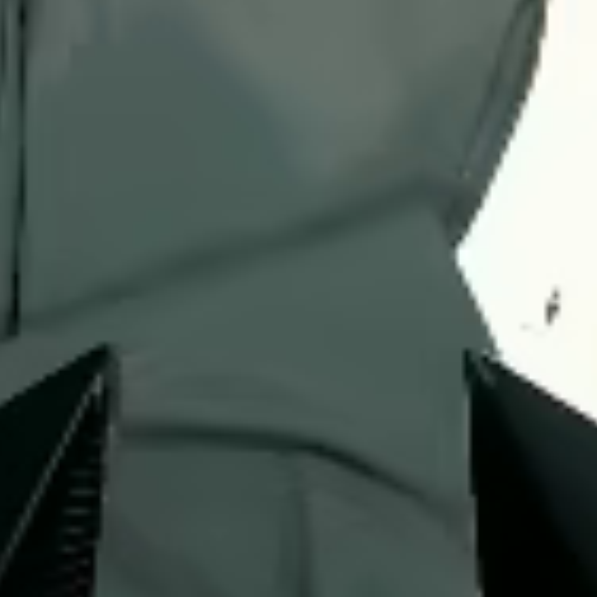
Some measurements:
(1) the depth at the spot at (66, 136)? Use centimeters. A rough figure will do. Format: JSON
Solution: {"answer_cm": 42}
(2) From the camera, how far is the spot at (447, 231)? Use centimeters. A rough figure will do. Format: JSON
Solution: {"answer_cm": 40}
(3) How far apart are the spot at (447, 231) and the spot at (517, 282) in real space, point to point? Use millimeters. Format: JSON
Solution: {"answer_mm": 23}
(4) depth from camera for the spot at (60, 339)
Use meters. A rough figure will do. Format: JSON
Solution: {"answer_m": 0.40}
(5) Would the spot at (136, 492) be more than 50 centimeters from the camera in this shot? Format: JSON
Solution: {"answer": false}
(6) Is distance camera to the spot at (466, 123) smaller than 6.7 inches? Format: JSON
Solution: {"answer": false}
